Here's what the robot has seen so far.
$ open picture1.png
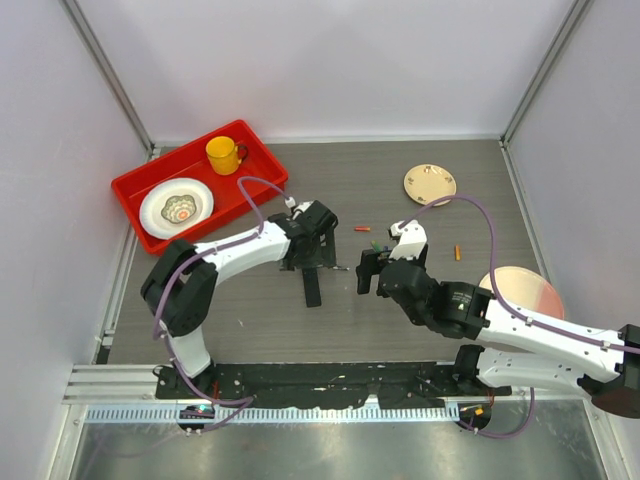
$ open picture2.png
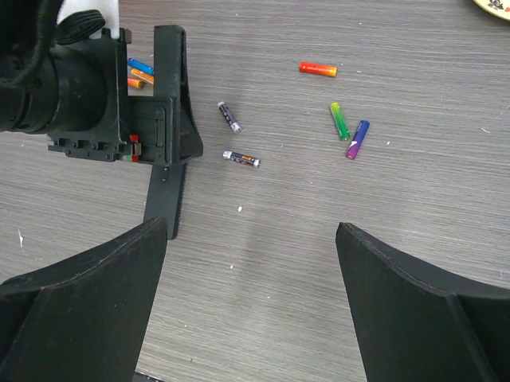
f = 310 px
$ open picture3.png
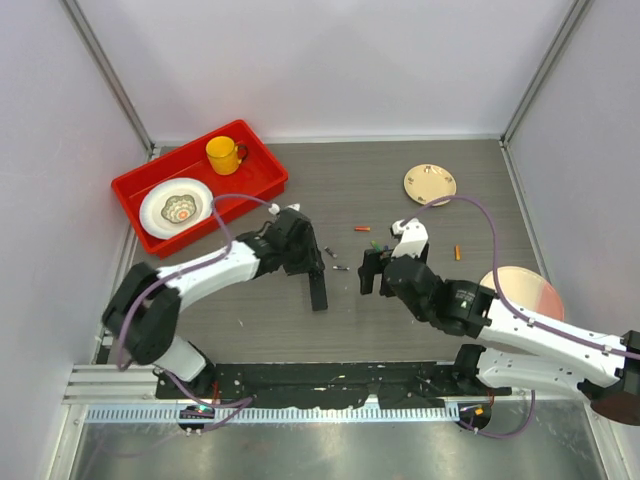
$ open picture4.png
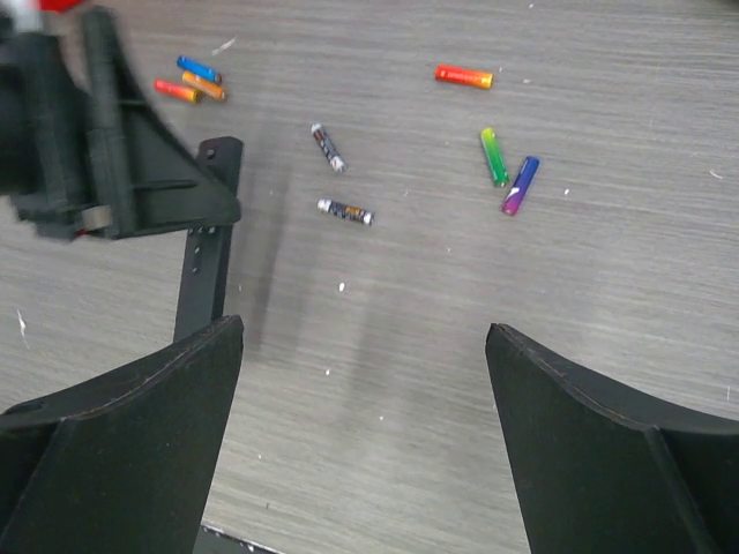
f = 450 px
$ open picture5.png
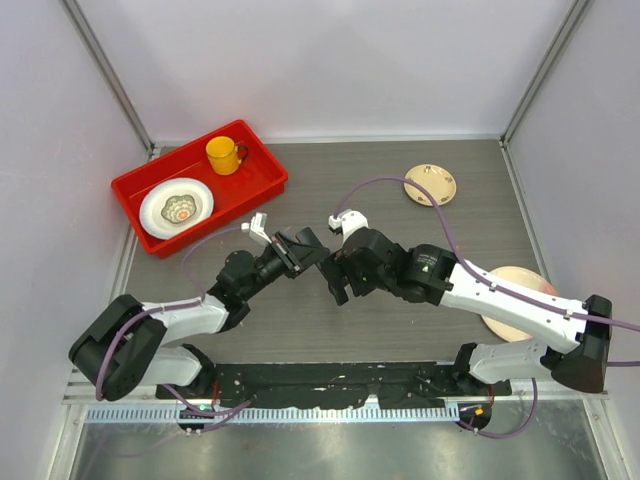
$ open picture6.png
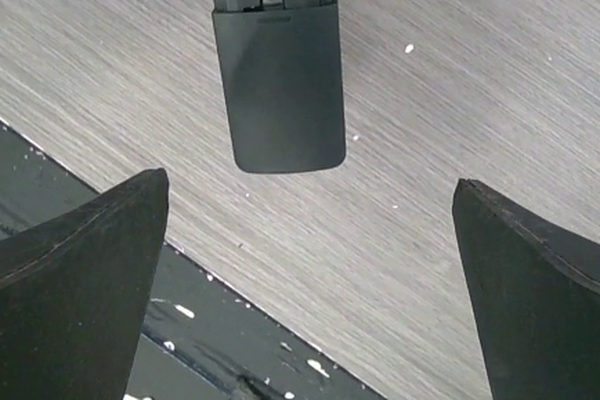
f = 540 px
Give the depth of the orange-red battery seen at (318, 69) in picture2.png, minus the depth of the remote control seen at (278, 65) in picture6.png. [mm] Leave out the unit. 185
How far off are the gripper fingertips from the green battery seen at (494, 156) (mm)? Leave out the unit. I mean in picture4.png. 218
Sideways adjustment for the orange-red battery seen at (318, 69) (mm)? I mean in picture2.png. right 72
